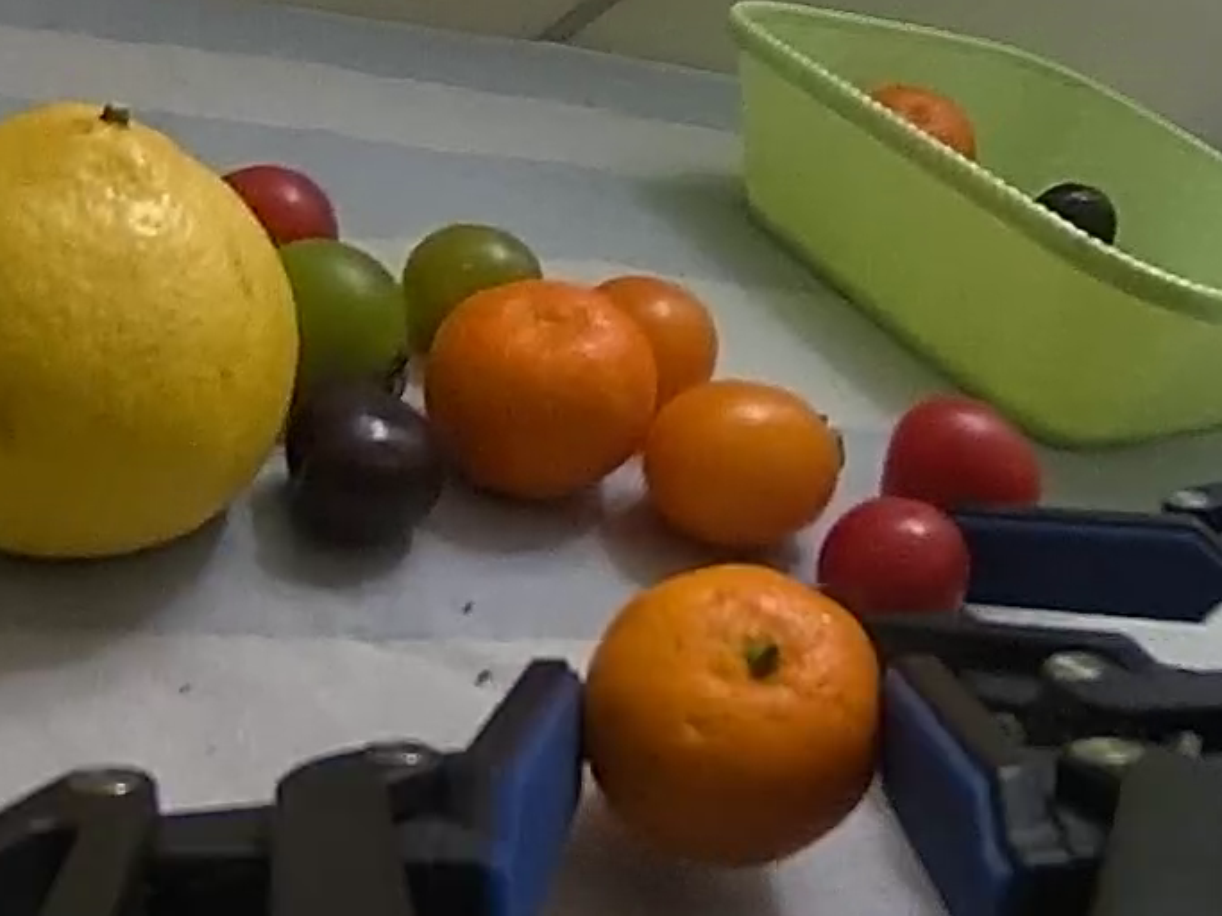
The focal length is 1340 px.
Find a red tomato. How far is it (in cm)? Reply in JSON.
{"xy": [893, 553], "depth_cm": 21.6}
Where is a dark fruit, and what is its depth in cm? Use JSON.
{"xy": [356, 448], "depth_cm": 19.5}
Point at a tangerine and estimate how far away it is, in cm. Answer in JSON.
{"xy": [734, 689], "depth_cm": 14.6}
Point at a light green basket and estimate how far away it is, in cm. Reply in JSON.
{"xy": [1131, 367], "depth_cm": 30.1}
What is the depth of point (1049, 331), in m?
0.302
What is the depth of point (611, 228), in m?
0.343
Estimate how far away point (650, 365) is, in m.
0.230
